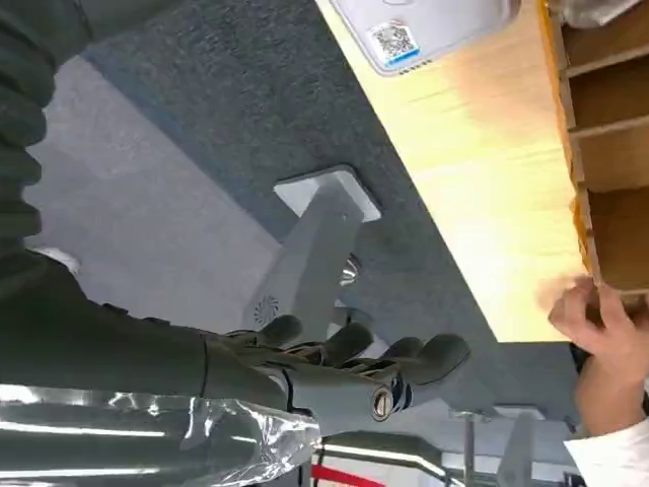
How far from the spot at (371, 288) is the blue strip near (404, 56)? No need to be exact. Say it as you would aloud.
six feet
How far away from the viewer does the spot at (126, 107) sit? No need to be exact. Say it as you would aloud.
five feet
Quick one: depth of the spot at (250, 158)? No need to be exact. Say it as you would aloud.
five feet
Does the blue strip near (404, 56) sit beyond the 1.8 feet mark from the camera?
no
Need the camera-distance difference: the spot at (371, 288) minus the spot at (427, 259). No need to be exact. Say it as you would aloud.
one foot
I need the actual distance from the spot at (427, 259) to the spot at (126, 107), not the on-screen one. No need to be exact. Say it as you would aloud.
four feet
